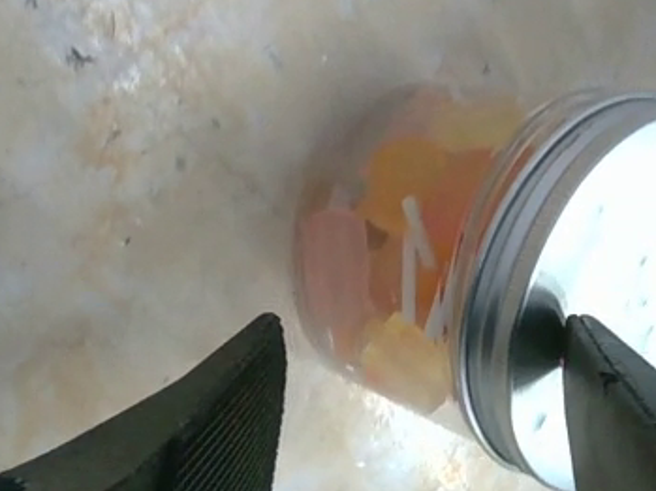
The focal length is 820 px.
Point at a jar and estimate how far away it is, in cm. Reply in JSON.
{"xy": [497, 221], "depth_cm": 14.2}
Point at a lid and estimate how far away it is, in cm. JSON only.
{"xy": [624, 211], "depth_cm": 15.4}
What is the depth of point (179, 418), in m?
0.10
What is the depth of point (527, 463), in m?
0.15
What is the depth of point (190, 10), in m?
0.16
